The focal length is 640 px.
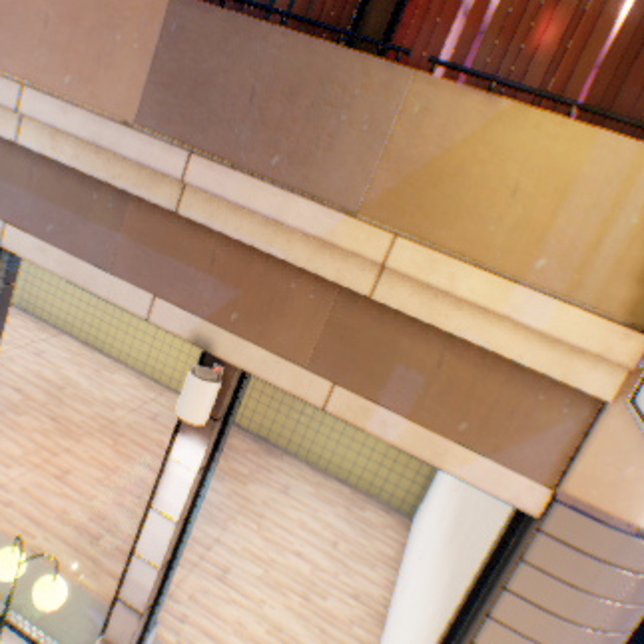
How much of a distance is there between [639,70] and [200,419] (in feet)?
15.2

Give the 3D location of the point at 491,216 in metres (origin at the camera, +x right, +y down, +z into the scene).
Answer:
(1.12, -0.73, 4.55)

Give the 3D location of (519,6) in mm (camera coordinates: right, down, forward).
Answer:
(1667, -2742, 5784)

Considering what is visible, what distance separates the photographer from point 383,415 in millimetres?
5204

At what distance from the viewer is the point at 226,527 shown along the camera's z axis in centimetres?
1041

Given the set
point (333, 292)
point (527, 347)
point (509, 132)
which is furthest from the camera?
point (333, 292)

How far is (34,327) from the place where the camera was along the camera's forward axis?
46.4 feet

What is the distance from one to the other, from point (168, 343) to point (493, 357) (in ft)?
33.5

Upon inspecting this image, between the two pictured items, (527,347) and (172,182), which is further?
(172,182)

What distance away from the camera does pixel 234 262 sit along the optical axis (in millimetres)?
5291

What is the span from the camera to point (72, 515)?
29.8ft

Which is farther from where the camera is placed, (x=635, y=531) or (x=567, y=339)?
(x=635, y=531)

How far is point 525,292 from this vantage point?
4.59m

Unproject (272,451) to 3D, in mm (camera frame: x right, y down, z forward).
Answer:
(-1110, 2692, 13382)

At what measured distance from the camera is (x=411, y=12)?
599cm

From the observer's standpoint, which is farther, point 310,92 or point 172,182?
point 172,182

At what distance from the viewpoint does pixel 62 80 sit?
5.15 m

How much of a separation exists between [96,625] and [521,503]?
214 inches

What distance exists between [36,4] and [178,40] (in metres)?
1.41

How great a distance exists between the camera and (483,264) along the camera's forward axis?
4.62 m

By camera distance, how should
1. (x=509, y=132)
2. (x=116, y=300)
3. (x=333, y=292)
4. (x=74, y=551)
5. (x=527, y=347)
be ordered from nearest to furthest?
(x=509, y=132) → (x=527, y=347) → (x=333, y=292) → (x=116, y=300) → (x=74, y=551)

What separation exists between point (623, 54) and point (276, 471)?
938 centimetres

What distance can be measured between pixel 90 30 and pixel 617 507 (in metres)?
5.42
